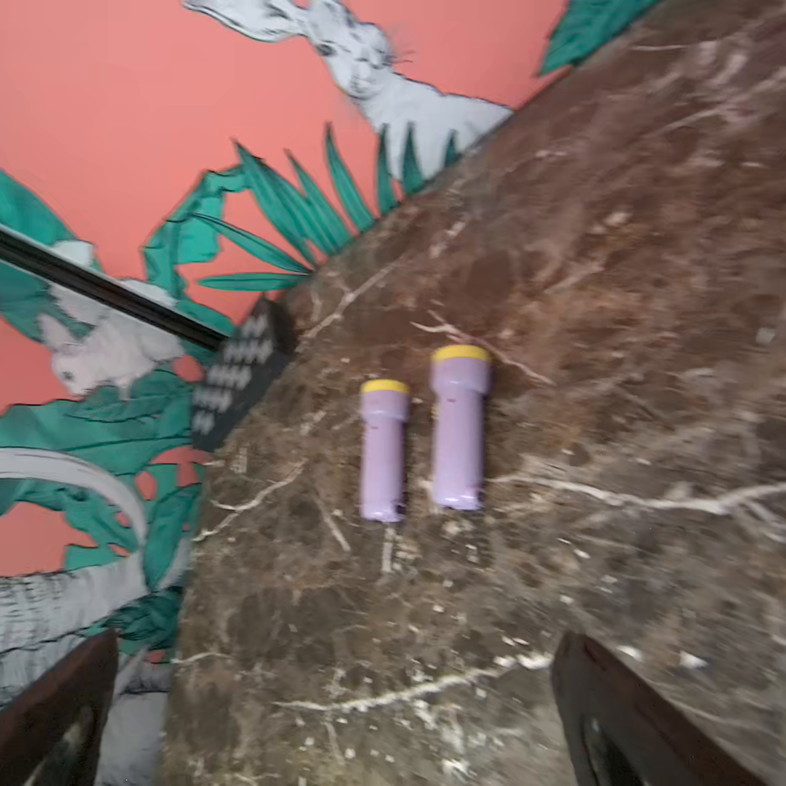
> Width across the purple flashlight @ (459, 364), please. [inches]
About 1.4 in
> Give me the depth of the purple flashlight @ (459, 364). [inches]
About 13.9 in
